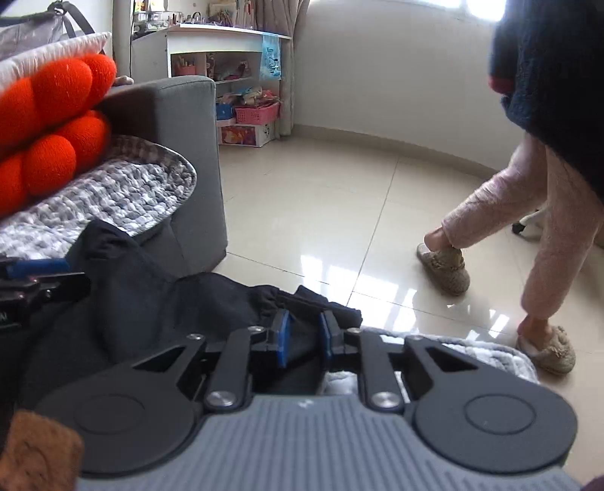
How far is the dark garment @ column 124, row 298 located from the tiled floor @ column 320, row 211? Use a full sentence.
A straight line from the dark garment @ column 124, row 298 to the tiled floor @ column 320, row 211 would be 38.3in long.

Q: distance between the spot at pixel column 317, row 119 and the spot at pixel column 159, row 46? Use a full sentence.
The segment joining the spot at pixel column 317, row 119 and the spot at pixel column 159, row 46 has a length of 49.0in.

Looking at this photo, what's the depth of the dark garment @ column 124, row 298? Use a full sentence.
The camera depth at the dark garment @ column 124, row 298 is 6.2in.

Estimate depth: the tiled floor @ column 320, row 211. Use a full sentence.
The range from the camera to the tiled floor @ column 320, row 211 is 43.1in.

the depth at the spot at pixel column 165, row 38? Use a full sentence.
Relative to the camera, the spot at pixel column 165, row 38 sits at a depth of 29.4in.

What's the distance to the spot at pixel column 96, row 338 from the camera position? Use a full sentence.
From the viewpoint of this photo, the spot at pixel column 96, row 338 is 5.1in away.

In this photo, does the spot at pixel column 159, row 46 lie less than 50in from the point the shot was taken from?
Yes.

in the picture how much farther away the spot at pixel column 242, row 137 is than the spot at pixel column 191, row 199
Use a full sentence.
The difference in camera distance, the spot at pixel column 242, row 137 minus the spot at pixel column 191, row 199, is 43.0in.

